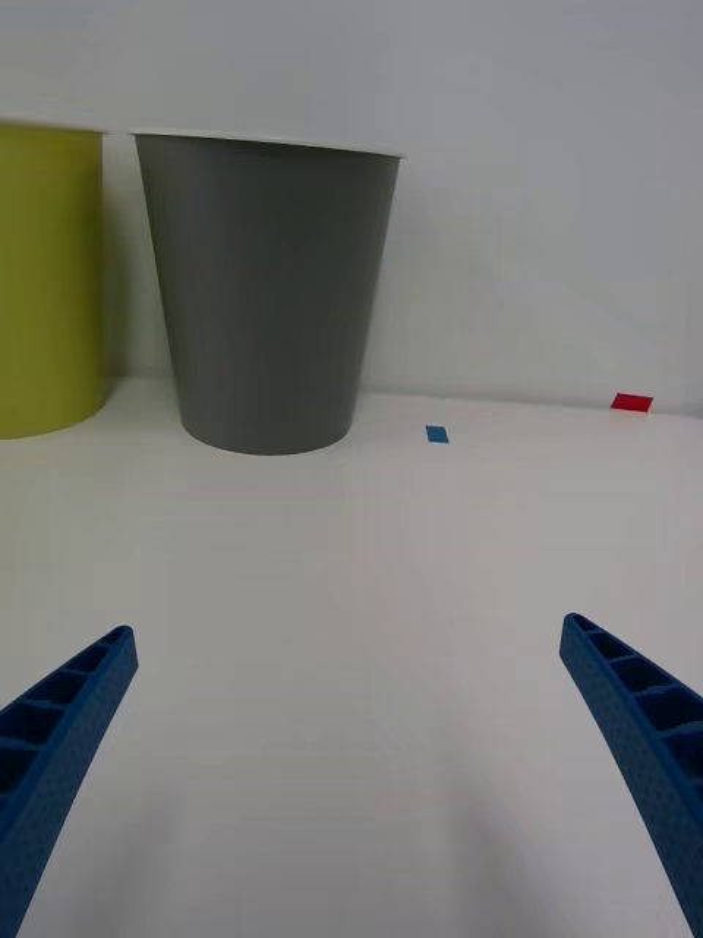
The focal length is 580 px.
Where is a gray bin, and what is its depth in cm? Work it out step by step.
Location: (270, 295)
Endpoints: (233, 450), (266, 141)
Span in the image = sqrt((266 - 233)^2 + (450 - 141)^2) = 311 px
Actual span ≈ 22.6 cm
Depth = focal length * actual span / span in the image = 580 * 22.6 / 311 = 42.1 cm
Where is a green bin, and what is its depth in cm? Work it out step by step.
Location: (49, 279)
Endpoints: (54, 126), (54, 431)
Span in the image = 431 - 126 = 305 px
Actual span ≈ 22.7 cm
Depth = focal length * actual span / span in the image = 580 * 22.7 / 305 = 43.2 cm
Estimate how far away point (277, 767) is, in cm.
23.0
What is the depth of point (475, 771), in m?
0.235
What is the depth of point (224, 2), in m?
0.462
